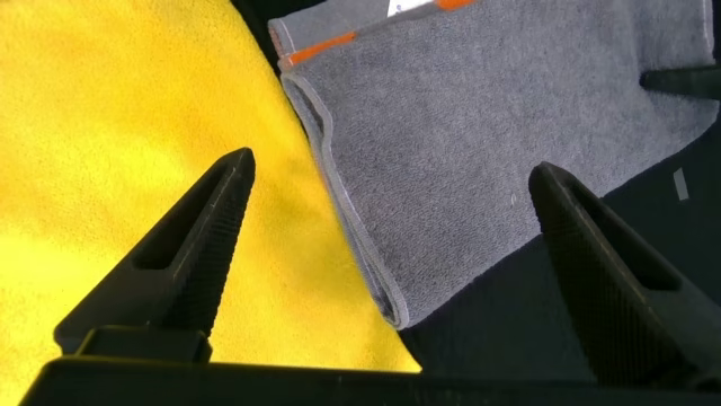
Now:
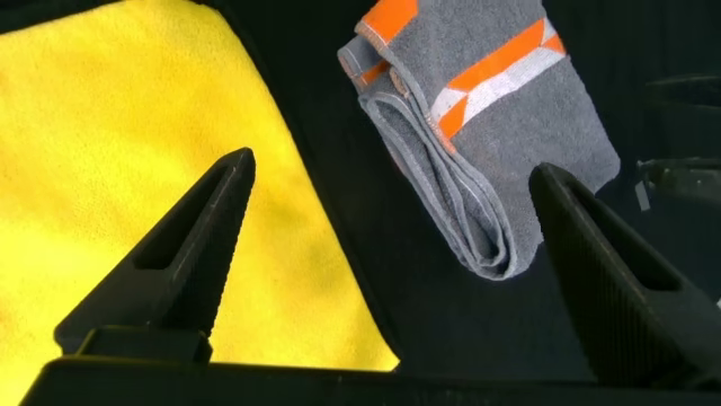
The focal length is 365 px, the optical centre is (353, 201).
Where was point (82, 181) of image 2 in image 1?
[67, 177]
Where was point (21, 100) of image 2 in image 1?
out of view
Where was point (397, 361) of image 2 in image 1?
[419, 368]
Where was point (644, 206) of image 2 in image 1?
[683, 196]
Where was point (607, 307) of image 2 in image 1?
on the gripper
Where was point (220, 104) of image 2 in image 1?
[220, 88]
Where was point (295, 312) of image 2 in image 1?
[307, 318]
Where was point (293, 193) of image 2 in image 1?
[303, 187]
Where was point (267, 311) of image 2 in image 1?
[277, 318]
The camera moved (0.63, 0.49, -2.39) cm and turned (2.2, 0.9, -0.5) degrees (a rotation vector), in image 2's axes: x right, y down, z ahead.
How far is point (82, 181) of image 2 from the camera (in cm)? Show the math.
Same point in image 1: (67, 177)
Lens distortion: small
Corrected for the turn = (67, 177) rotated by (-2.2, -0.9, 0.5) degrees = (58, 188)
Parallax in x = 58 - 82 = -24 px
Pixels from centre = 58 - 353 = -295 px
Depth = (focal length × move right - pixels from centre × move ahead) / parallax = (365 × 0.63 - (-295) × (-2.39)) / (-24) = (229.95 - 705.05) / (-24) = -475.1 / (-24) = 19.8 cm
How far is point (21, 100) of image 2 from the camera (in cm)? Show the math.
Same point in image 1: out of view, so can't triangulate
Estimated depth ≈ 18.3 cm
